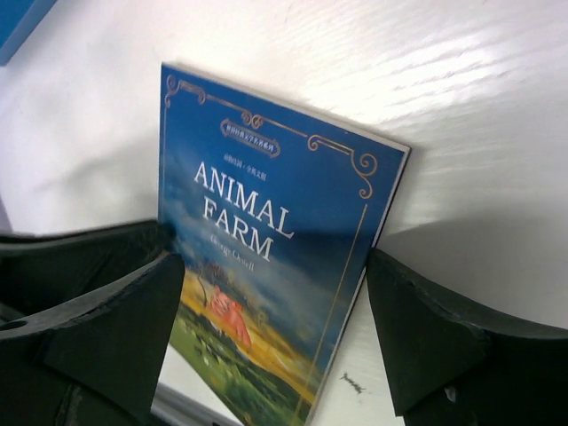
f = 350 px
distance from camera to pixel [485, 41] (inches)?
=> roughly 4.0 inches
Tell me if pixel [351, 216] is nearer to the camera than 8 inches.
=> yes
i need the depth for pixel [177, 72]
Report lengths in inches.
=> roughly 7.2 inches
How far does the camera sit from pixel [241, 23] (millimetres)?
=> roughly 154 millimetres
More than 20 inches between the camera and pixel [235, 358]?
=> no
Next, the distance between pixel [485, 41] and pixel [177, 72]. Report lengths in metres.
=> roughly 0.144 metres
